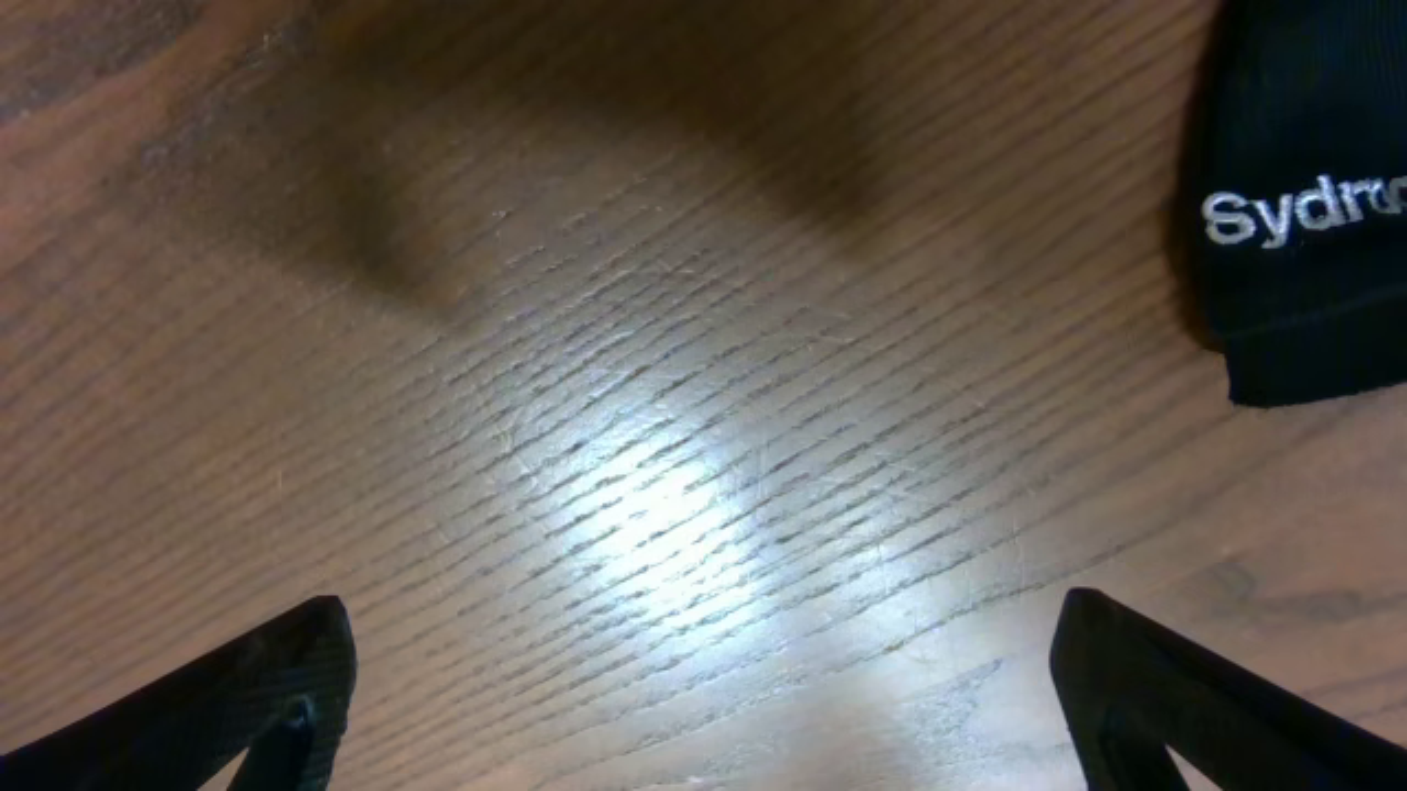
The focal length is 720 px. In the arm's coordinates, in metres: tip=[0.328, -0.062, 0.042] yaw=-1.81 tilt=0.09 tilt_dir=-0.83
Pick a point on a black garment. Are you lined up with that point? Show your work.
Black garment: at (1298, 161)
Going straight down, the gripper lands at: (684, 470)
Error right in the picture: about 0.105 m
Error up in the picture: about 0.062 m
Picture right, in the arm's axes = (cos(yaw), sin(yaw)) = (cos(-1.81), sin(-1.81)) = (-0.237, -0.972)
Picture up, in the arm's axes = (-sin(yaw), cos(yaw)) = (0.972, -0.237)
Move = error right * picture right + error up * picture up = 0.105 * (-0.237, -0.972) + 0.062 * (0.972, -0.237) = (0.035, -0.117) m
New position = tip + move = (0.328, -0.062) + (0.035, -0.117) = (0.363, -0.179) m
Distance to move = sqrt(0.035^2 + (-0.117)^2) = 0.122 m
Lined up (within 0.02 m)? 0.122 >= 0.02, so no
